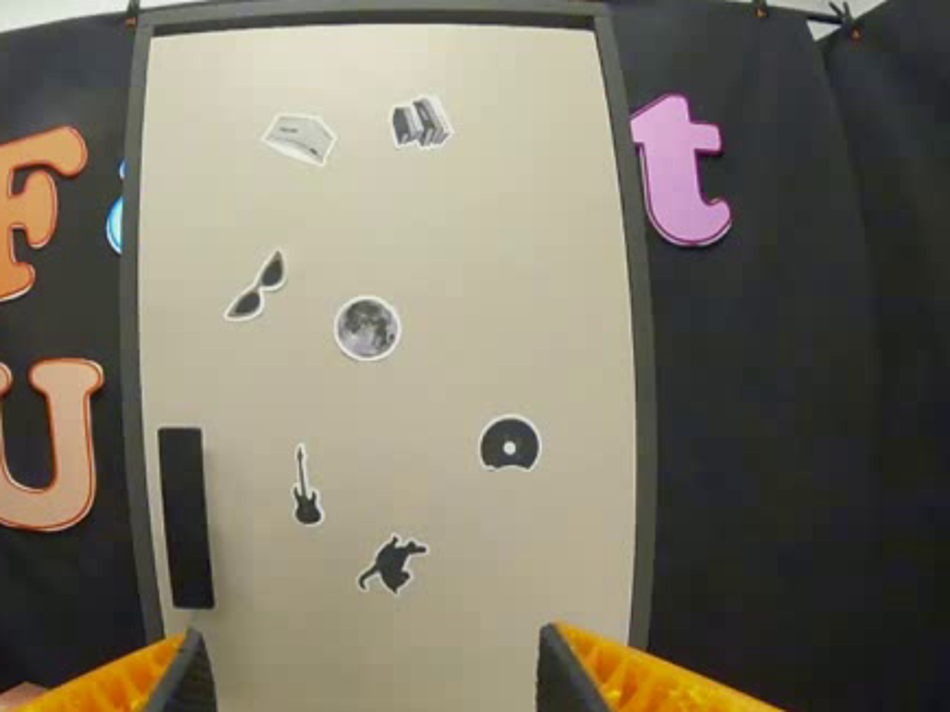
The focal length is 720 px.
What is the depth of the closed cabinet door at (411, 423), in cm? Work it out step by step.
Real size ~ 35.5 cm
Opposite edges: (143, 428), (650, 419)
Apparent size = sqrt((650 - 143)**2 + (428 - 419)**2) = 507 px
Distance from the camera = focal length * real size / apparent size = 720 * 35.5 / 507 = 50.4 cm
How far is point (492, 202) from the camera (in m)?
0.49
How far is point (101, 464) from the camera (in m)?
0.95
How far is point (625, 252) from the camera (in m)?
0.49
